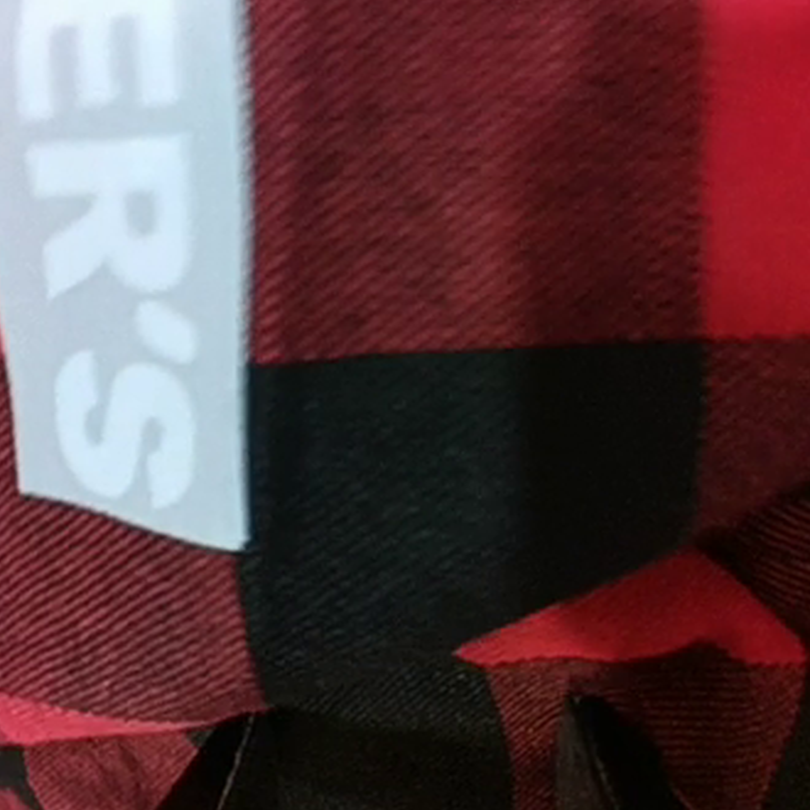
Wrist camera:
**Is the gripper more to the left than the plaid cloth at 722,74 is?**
yep

